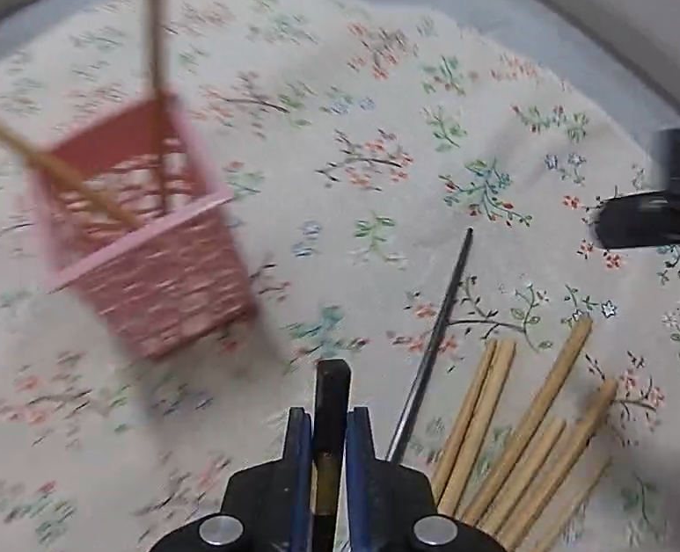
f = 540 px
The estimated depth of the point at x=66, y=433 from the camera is 0.248 m.
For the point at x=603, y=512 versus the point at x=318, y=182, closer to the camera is the point at x=603, y=512.
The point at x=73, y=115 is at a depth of 0.350 m.
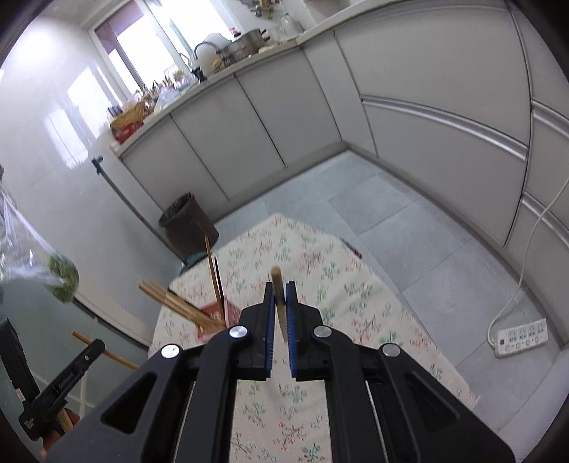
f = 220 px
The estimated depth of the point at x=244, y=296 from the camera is 0.487 m.
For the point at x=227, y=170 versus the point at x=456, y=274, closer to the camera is the point at x=456, y=274.
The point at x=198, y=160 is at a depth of 1.143 m.
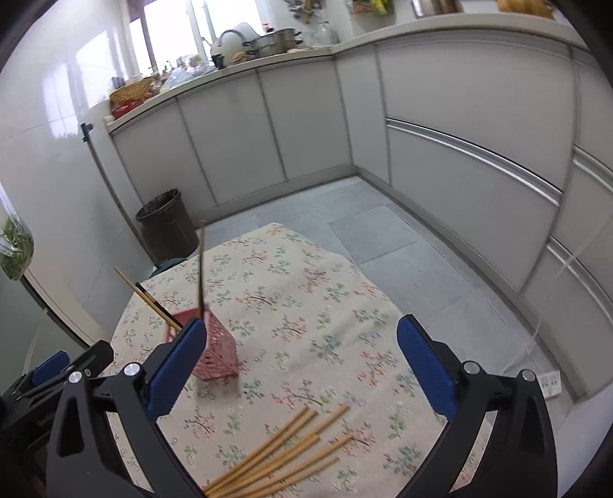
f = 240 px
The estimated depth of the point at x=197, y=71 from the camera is 1.153 m.
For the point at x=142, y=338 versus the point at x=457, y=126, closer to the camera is the point at x=142, y=338.
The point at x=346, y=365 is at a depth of 0.301 m.
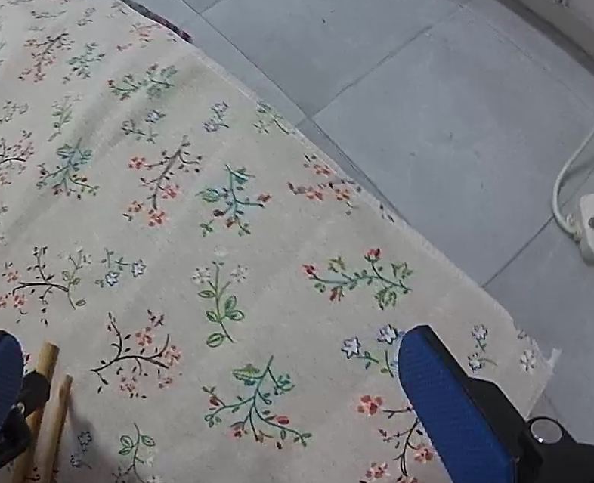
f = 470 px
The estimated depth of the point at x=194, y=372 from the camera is 0.233 m.
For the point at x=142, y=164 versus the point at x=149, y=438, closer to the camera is the point at x=149, y=438.
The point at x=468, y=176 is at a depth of 0.516 m.
